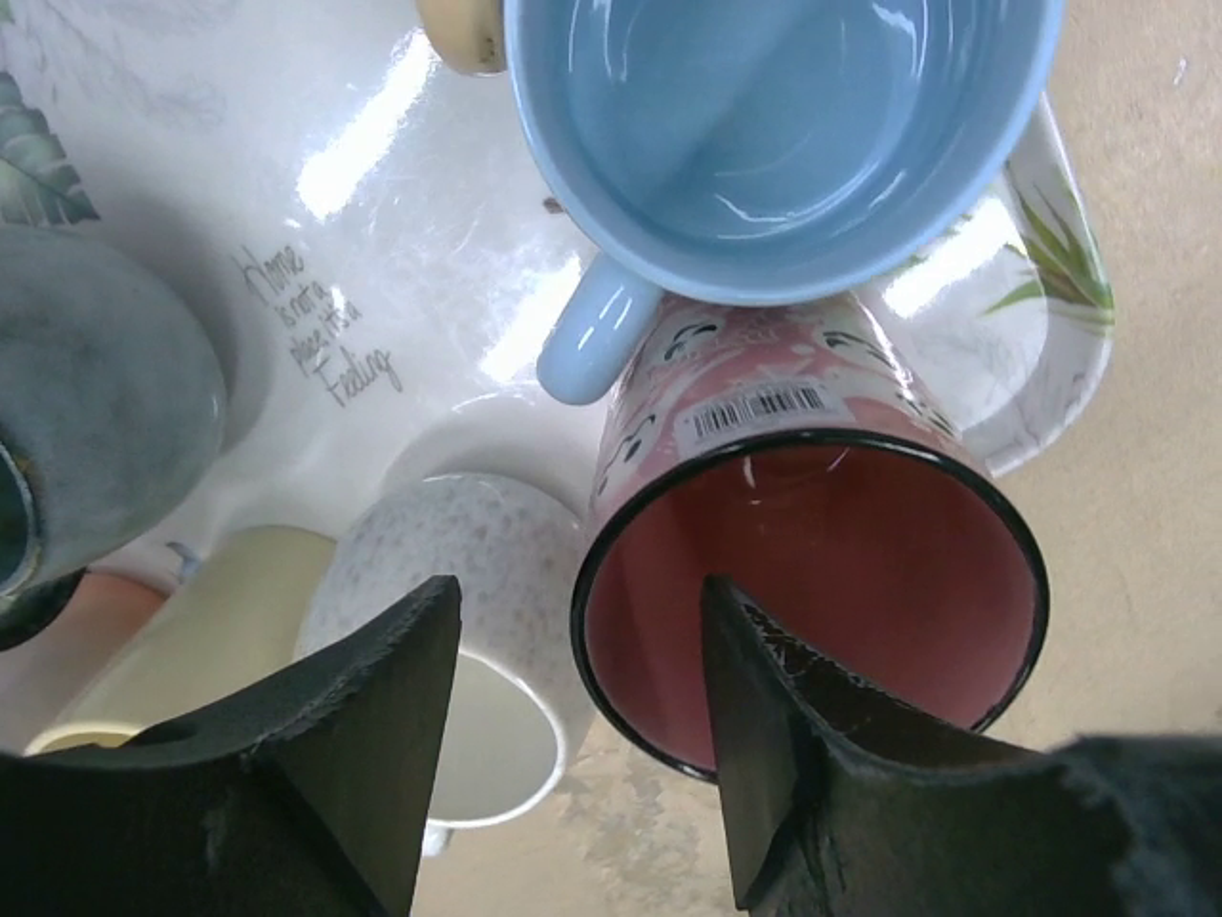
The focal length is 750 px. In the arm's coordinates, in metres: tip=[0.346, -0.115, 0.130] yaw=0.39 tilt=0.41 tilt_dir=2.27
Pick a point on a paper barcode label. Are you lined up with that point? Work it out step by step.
Paper barcode label: at (795, 402)
Going straight down, the gripper lands at: (579, 589)
Offset right in the image ≈ 0.039 m
Offset up in the image ≈ 0.041 m
Image right, in the arm's axes = (cos(yaw), sin(yaw)) = (cos(0.39), sin(0.39)) = (0.925, 0.380)
Image up, in the arm's axes = (-sin(yaw), cos(yaw)) = (-0.380, 0.925)
Move = offset right * image right + offset up * image up = 0.039 * (0.925, 0.380) + 0.041 * (-0.380, 0.925) = (0.020, 0.053) m
Goal = tip + move = (0.346, -0.115) + (0.020, 0.053) = (0.366, -0.062) m
Length of the move = sqrt(0.020^2 + 0.053^2) = 0.057 m
Lined up (within 0.02 m)? 0.057 >= 0.02, so no
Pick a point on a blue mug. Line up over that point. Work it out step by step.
Blue mug: at (749, 151)
Going straight down, the gripper lands at: (579, 589)
Offset right in the image ≈ 0.032 m
Offset up in the image ≈ 0.077 m
Image right, in the arm's axes = (cos(yaw), sin(yaw)) = (cos(0.39), sin(0.39)) = (0.925, 0.380)
Image up, in the arm's axes = (-sin(yaw), cos(yaw)) = (-0.380, 0.925)
Move = offset right * image right + offset up * image up = 0.032 * (0.925, 0.380) + 0.077 * (-0.380, 0.925) = (0.000, 0.083) m
Goal = tip + move = (0.346, -0.115) + (0.000, 0.083) = (0.346, -0.032) m
Length of the move = sqrt(0.000^2 + 0.083^2) = 0.083 m
Lined up before moving (within 0.02 m)? 0.083 >= 0.02, so no
